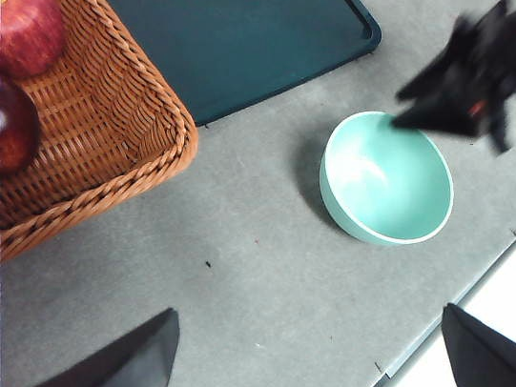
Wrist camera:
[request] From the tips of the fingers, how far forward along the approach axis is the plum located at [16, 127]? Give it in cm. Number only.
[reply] 15.6
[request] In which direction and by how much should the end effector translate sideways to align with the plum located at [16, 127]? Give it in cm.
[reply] left: 17.8
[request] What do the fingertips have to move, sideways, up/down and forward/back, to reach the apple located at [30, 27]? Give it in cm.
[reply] left: 18.1; up: 8.6; forward: 19.6
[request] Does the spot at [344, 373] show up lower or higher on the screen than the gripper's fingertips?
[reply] lower
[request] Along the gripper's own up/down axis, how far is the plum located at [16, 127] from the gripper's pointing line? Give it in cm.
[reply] up: 2.9
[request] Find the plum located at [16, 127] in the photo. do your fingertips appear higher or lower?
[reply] lower
